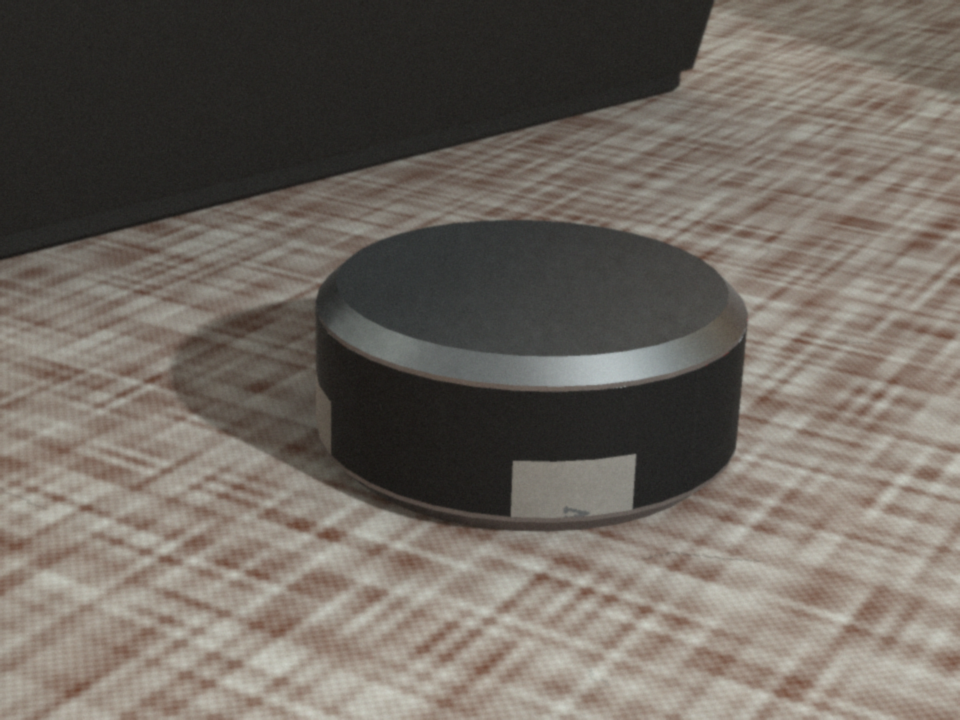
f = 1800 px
Distance from camera: which is greater, the laptop or the can?
laptop
Grasp planning: width of the can, in cm? Number only.
8.2
The laptop @ (290, 93) and the can @ (529, 373): distance, in cm? Number only.
20.7
